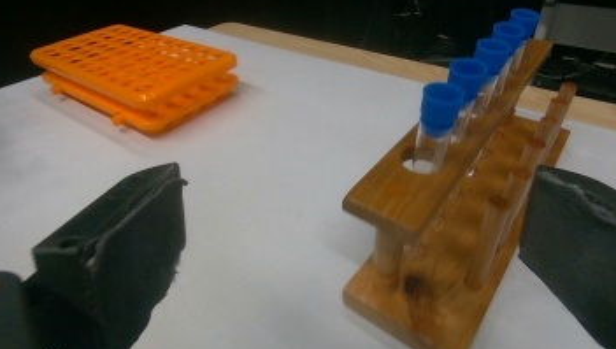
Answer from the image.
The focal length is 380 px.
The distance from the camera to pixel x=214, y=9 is 1.489 meters.
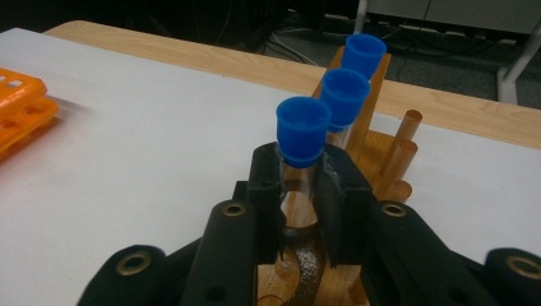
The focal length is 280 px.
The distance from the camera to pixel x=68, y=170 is 0.237 meters.
